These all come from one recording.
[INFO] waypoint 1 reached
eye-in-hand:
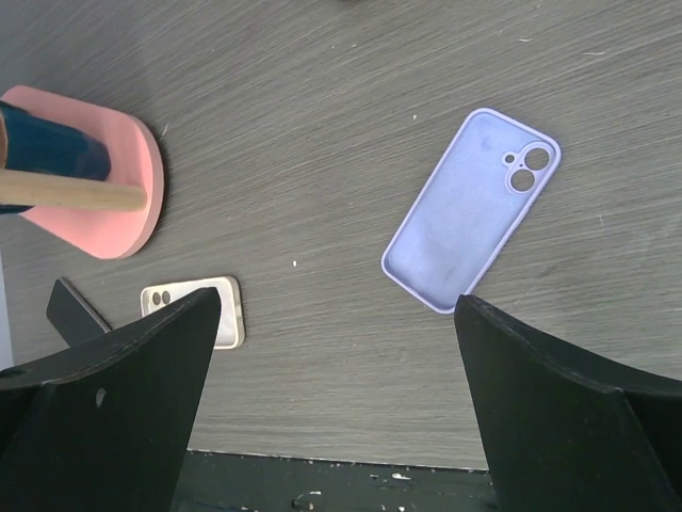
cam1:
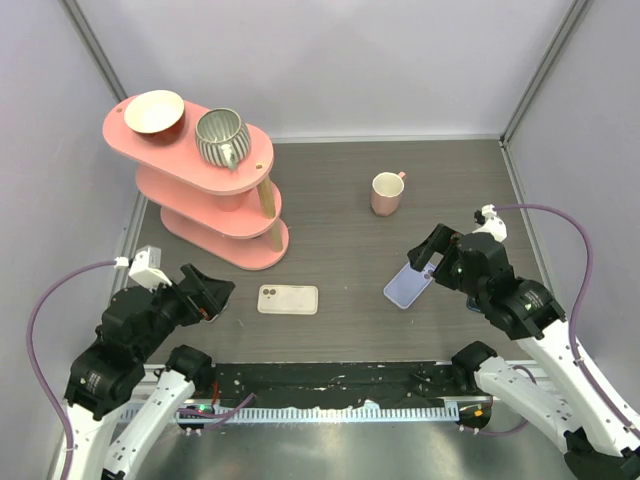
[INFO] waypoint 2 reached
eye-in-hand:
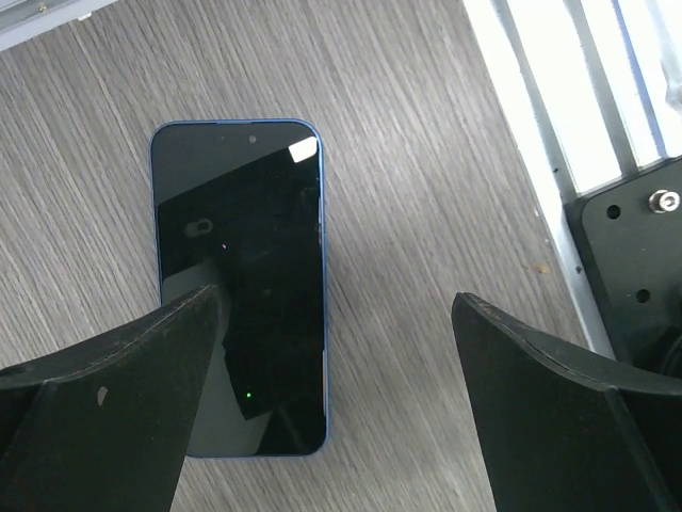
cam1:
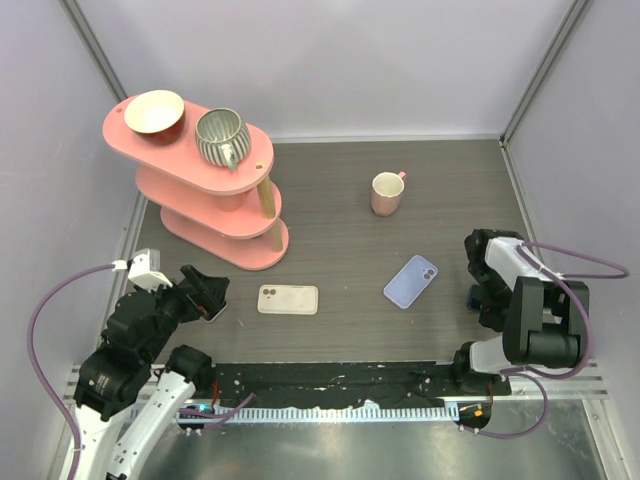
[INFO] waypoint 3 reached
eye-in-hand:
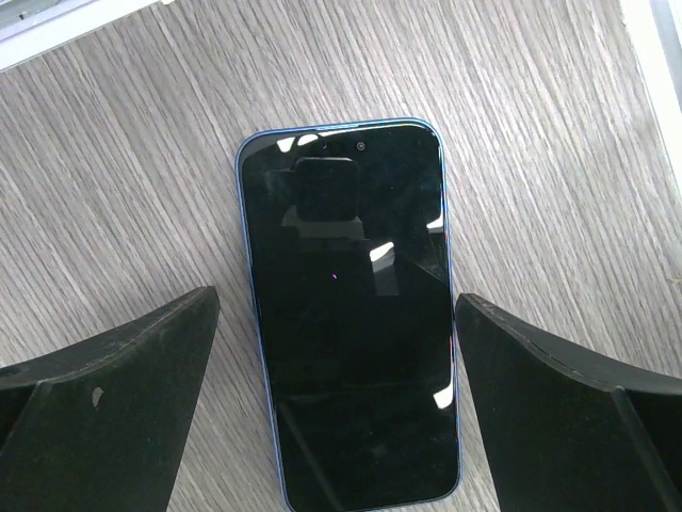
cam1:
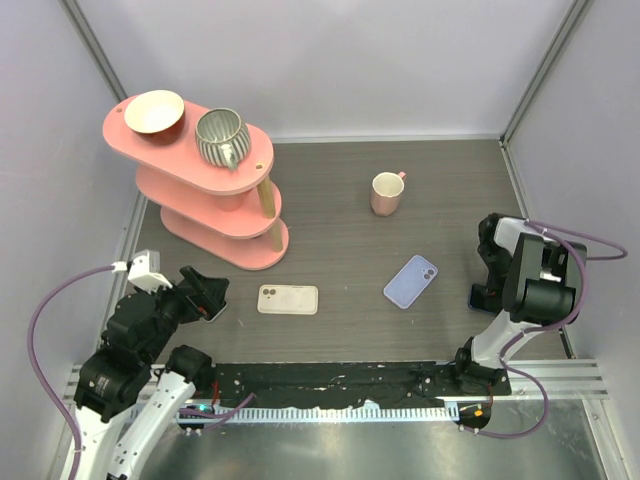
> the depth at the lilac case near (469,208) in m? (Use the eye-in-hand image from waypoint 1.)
Around 0.324 m.
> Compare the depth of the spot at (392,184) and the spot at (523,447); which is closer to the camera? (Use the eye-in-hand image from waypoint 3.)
The spot at (523,447).
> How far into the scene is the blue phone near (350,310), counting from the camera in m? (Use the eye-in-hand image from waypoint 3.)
Around 0.156 m.
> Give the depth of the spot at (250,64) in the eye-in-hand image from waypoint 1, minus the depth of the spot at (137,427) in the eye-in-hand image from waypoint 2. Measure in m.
0.331 m.
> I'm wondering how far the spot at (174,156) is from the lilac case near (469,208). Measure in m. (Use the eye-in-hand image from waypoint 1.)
Around 0.339 m.
